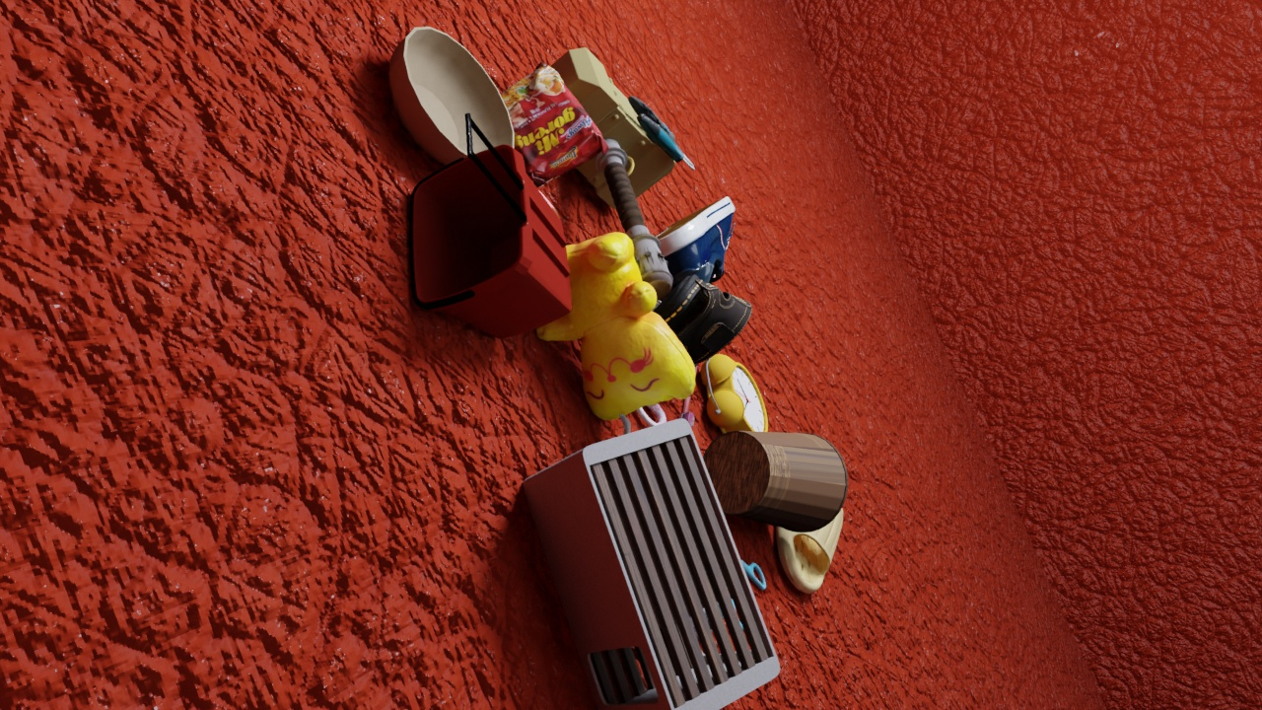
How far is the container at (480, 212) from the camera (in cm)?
79.6
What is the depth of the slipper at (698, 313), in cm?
106.5
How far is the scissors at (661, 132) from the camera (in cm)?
111.1
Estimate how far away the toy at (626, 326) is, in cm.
93.0
